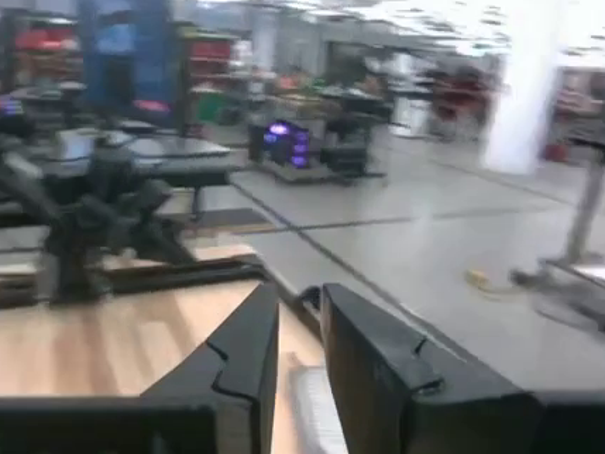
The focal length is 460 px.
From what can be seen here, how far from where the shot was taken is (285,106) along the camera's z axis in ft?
17.66

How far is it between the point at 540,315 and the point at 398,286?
817mm

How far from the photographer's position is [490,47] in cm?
571.7

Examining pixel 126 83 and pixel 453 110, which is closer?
pixel 126 83

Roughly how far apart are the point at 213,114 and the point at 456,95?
3024 millimetres

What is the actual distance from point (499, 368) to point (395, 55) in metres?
4.34

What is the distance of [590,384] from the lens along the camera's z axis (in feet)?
7.40

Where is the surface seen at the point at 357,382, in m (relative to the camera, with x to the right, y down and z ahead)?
(0.009, 0.027, 0.080)

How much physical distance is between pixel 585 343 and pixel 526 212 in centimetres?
244.7

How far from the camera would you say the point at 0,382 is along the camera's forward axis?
572 millimetres

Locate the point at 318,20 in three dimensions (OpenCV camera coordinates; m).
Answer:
(0.173, -2.469, 5.478)

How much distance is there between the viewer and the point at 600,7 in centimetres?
506.6

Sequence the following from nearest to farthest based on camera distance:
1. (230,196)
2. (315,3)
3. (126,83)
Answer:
1. (126,83)
2. (230,196)
3. (315,3)

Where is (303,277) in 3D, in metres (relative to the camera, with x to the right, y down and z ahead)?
(0.000, 0.316, 2.937)

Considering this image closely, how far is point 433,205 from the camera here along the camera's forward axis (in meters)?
4.65

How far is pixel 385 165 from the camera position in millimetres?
5759

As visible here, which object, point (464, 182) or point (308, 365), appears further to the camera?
point (464, 182)

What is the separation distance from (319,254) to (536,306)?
4.526 feet

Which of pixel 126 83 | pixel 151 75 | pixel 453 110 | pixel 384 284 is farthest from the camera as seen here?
pixel 453 110

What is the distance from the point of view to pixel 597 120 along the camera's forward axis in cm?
293.8

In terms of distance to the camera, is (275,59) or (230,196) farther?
(275,59)

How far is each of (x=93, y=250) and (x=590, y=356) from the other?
2.56 m

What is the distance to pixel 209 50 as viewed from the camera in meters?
5.42
